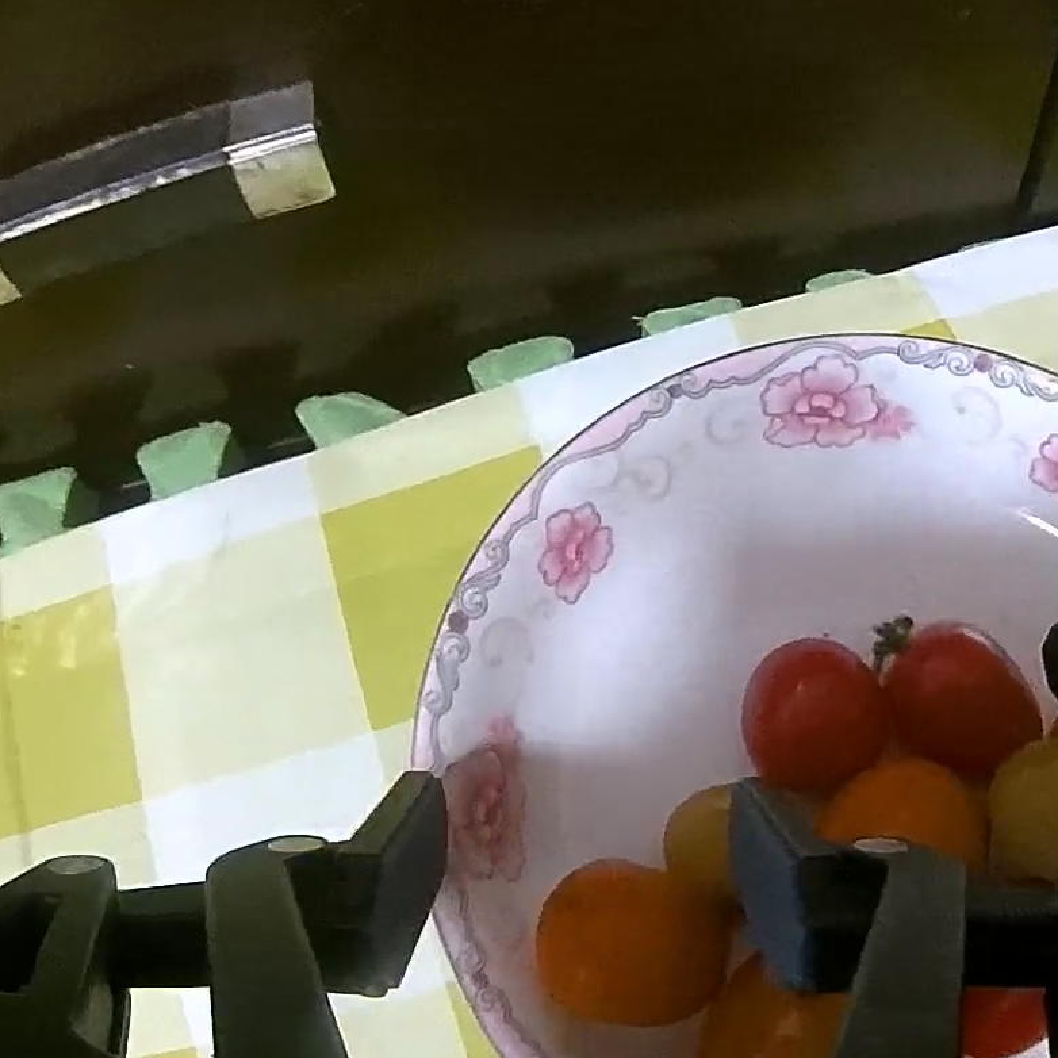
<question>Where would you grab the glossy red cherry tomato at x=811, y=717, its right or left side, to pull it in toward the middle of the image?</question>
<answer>Left.</answer>
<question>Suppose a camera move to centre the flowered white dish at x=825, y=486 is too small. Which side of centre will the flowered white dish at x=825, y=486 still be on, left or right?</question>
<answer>Right.</answer>
